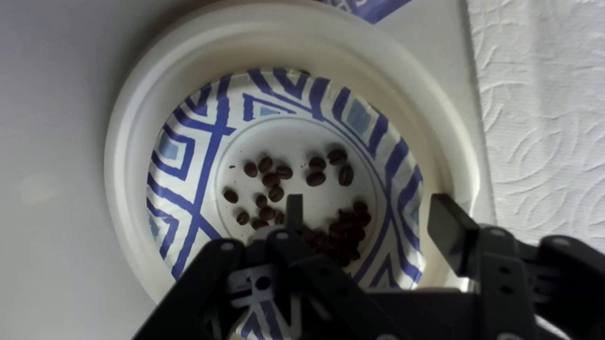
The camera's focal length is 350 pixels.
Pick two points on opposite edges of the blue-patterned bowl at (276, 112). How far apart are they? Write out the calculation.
Physical size ~ 15.5 cm
Edge pixels: (149, 170), (421, 182)
Apparent size = sqrt((421 - 149)**2 + (182 - 170)**2) = 272 px
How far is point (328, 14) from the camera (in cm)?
16.2
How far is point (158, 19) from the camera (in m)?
0.200
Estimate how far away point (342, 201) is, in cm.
19.5
